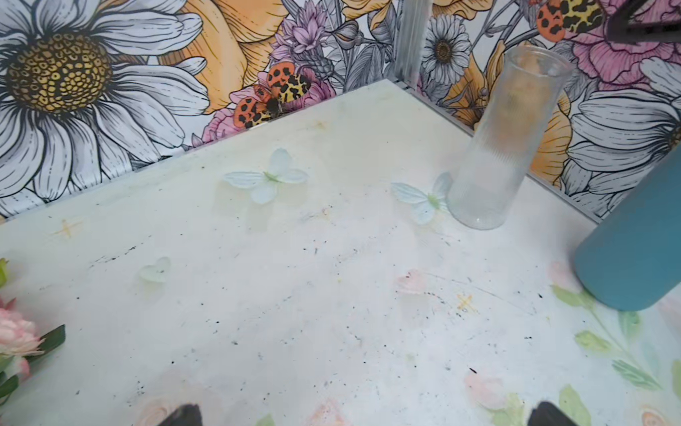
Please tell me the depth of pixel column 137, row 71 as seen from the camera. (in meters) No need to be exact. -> About 0.47m from the camera.
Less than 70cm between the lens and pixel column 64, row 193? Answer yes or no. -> Yes
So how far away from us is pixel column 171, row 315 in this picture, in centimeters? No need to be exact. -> 37cm or so.
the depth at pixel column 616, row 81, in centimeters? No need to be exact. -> Estimated at 45cm.
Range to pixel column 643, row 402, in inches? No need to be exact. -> Depth: 12in.
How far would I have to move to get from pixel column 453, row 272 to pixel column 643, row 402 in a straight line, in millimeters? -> Close to 224mm.
